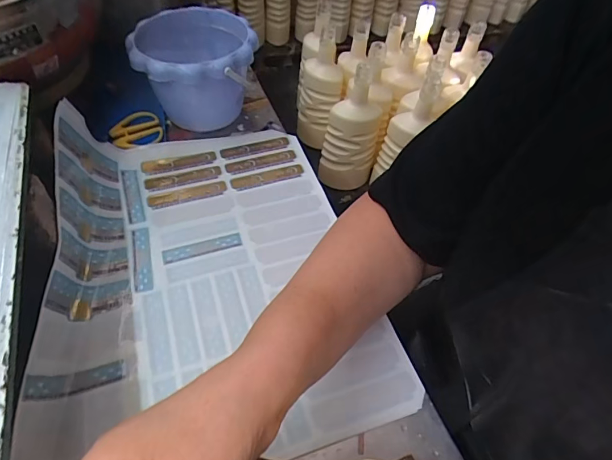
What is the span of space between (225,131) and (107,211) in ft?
0.630

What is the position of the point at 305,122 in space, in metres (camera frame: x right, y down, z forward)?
(-0.001, -0.250, 0.982)

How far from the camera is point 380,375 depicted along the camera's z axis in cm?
38.1

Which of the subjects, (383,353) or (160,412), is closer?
(160,412)

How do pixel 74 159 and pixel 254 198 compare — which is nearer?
pixel 74 159

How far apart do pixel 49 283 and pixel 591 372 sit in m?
0.399

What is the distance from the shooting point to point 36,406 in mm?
342

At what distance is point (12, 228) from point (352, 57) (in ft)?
2.467

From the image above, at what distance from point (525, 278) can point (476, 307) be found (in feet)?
0.142

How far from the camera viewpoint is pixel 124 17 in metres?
0.675

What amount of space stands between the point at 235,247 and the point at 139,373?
15.6 centimetres

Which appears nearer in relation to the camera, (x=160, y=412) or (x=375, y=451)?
(x=160, y=412)

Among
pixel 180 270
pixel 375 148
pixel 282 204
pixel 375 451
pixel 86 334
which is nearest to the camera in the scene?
pixel 375 451

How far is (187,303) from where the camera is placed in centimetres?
41.5

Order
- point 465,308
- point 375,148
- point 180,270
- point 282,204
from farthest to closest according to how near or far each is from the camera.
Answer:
point 375,148, point 282,204, point 180,270, point 465,308

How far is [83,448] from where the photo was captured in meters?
0.336

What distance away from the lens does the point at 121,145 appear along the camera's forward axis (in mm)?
537

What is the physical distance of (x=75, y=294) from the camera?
0.403 metres

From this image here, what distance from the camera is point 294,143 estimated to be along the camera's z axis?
571mm

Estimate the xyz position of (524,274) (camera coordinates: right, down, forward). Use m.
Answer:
(0.129, 0.026, 0.248)

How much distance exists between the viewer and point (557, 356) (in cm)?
23.4

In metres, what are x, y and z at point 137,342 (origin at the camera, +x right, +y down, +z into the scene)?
(-0.154, 0.103, 0.386)

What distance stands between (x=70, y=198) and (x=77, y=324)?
0.123 metres
